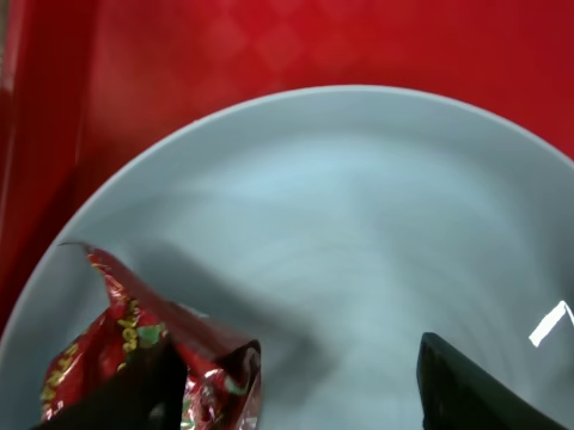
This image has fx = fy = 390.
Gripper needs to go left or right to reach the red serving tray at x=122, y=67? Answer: From what I can see, left.
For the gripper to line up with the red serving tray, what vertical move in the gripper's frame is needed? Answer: Estimate: 6.1 centimetres up.
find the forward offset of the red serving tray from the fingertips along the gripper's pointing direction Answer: The red serving tray is 5.6 centimetres ahead.
